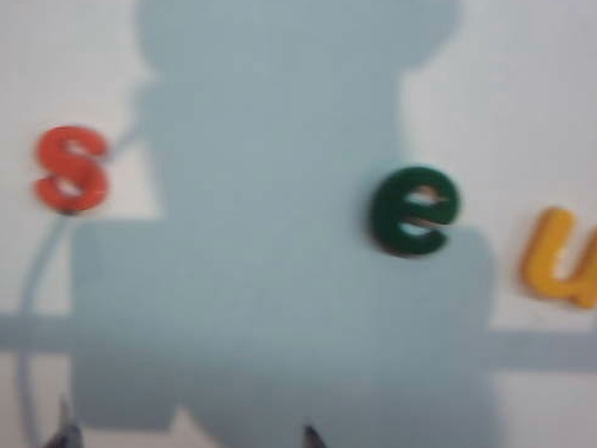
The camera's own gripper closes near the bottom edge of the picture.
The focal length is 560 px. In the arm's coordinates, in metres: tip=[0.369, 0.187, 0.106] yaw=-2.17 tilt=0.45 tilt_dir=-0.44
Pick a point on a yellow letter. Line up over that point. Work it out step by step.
Yellow letter: at (584, 287)
Spot straight below the gripper: (231, 320)
Error right in the picture ≈ 0.096 m
Error up in the picture ≈ 0.015 m
Picture right, in the arm's axes = (cos(yaw), sin(yaw)) = (cos(-2.17), sin(-2.17)) = (-0.564, -0.826)
Picture up, in the arm's axes = (-sin(yaw), cos(yaw)) = (0.826, -0.564)
Move = error right * picture right + error up * picture up = 0.096 * (-0.564, -0.826) + 0.015 * (0.826, -0.564) = (-0.042, -0.088) m
Target = tip + move = (0.369, 0.187) + (-0.042, -0.088) = (0.327, 0.099) m
Distance to move = sqrt((-0.042)^2 + (-0.088)^2) = 0.098 m
Lined up before moving (within 0.02 m)? 0.098 >= 0.02, so no
